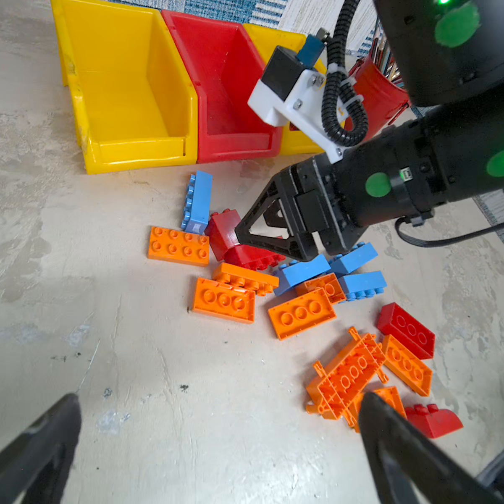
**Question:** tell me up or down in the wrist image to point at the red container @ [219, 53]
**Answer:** up

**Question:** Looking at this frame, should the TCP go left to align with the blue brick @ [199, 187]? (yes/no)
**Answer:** yes

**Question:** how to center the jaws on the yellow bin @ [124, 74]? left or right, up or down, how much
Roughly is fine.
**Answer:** left: 12 centimeters / up: 11 centimeters

